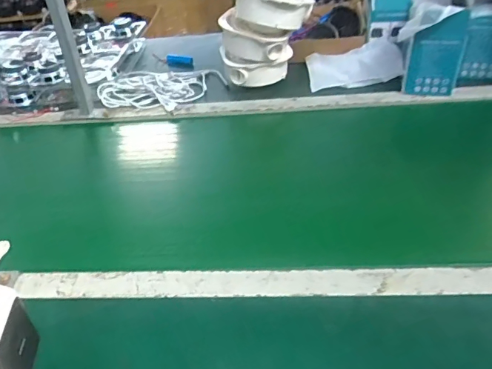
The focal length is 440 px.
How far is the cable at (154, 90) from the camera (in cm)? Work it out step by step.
Edge pixels: (96, 91), (229, 86)
Physical size ~ 28.2 cm
Size in the image = sqrt((229 - 96)**2 + (91 - 86)**2) = 133 px
Depth = focal length * physical size / size in the image = 440 * 28.2 / 133 = 93.3 cm
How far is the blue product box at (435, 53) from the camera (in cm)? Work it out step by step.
Edge pixels: (460, 10), (442, 96)
Physical size ~ 15.2 cm
Size in the image = sqrt((460 - 442)**2 + (96 - 10)**2) = 88 px
Depth = focal length * physical size / size in the image = 440 * 15.2 / 88 = 76.0 cm
